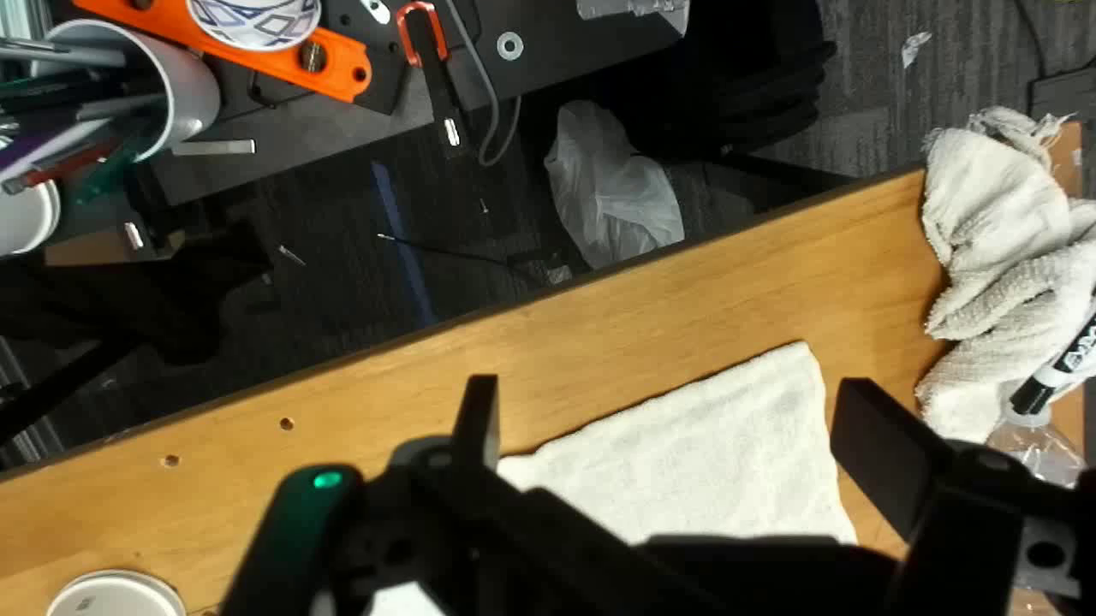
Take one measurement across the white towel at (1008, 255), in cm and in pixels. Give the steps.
True size ≈ 20.6 cm
Opposite edges: (1002, 408), (1014, 112)
Apparent size = √((1014 - 1002)² + (408 - 112)²) = 296 px
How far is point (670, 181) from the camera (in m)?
1.243
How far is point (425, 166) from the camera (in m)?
1.212
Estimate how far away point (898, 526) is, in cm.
13.2
